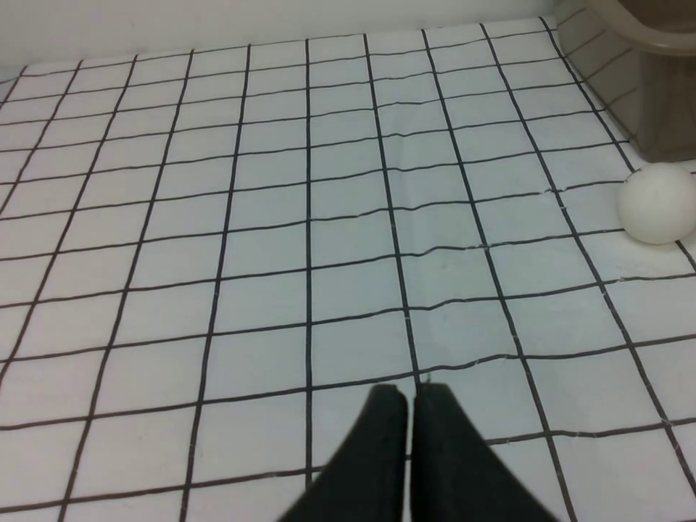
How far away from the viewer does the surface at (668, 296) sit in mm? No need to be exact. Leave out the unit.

294

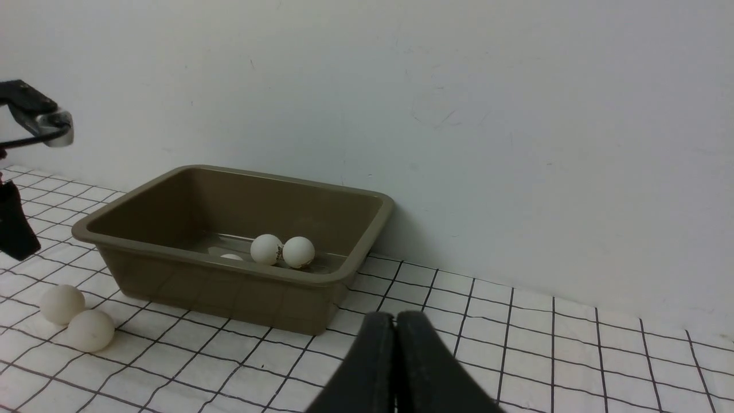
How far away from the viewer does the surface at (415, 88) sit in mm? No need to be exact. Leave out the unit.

600

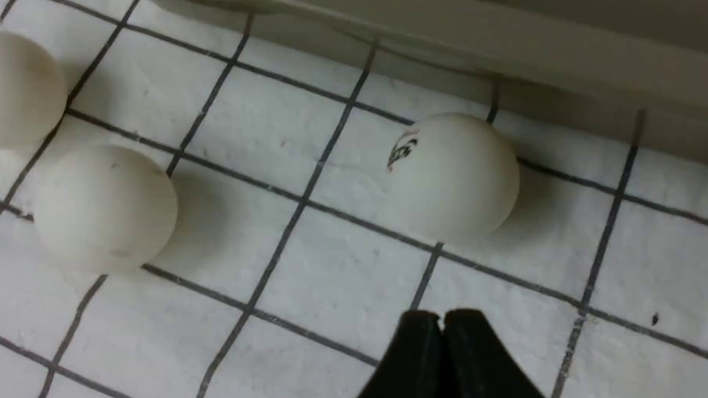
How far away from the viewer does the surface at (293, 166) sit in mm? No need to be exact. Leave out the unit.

244

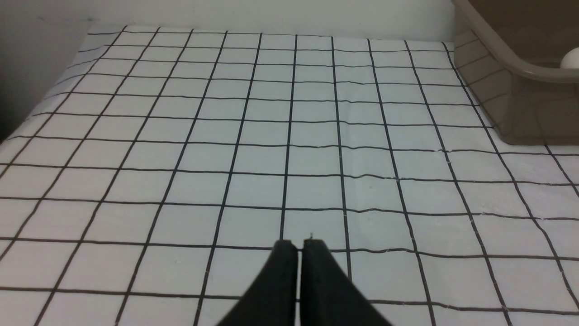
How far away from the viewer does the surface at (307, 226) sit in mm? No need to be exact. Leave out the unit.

303

